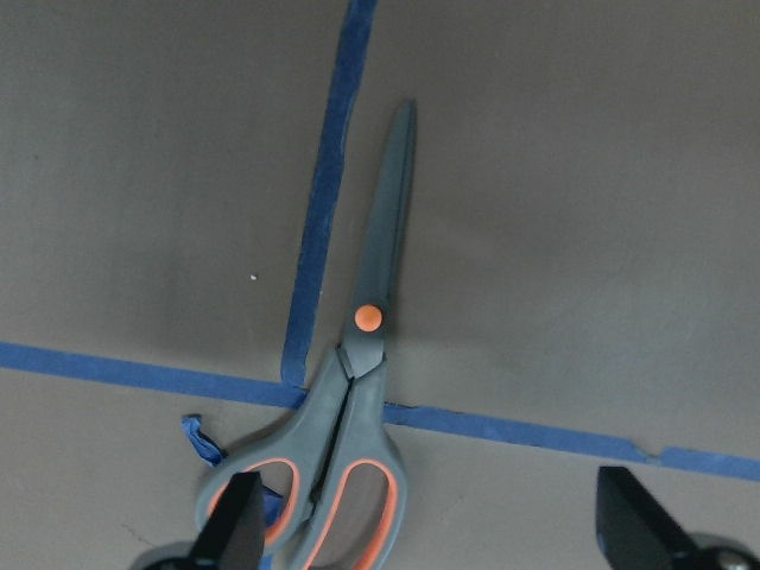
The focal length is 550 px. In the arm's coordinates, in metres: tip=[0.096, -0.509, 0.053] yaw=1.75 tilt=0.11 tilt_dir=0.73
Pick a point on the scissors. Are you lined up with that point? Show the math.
Scissors: at (334, 436)
Going straight down, the gripper lands at: (406, 404)
Gap right in the image ≈ -0.028 m
Gap up in the image ≈ -0.011 m
Image right, in the arm's axes = (cos(yaw), sin(yaw)) = (cos(1.75), sin(1.75)) = (-0.178, 0.984)
Image up, in the arm's axes = (-sin(yaw), cos(yaw)) = (-0.984, -0.178)
Move = gap right × image right + gap up × image up = -0.028 × (-0.178, 0.984) + (-0.011) × (-0.984, -0.178) = (0.016, -0.026) m
New position = tip + move = (0.096, -0.509) + (0.016, -0.026) = (0.112, -0.535) m
Length of the move = √(0.016² + (-0.026)²) = 0.031 m
Lined up (within 0.02 m)? 0.031 ≥ 0.02, so no
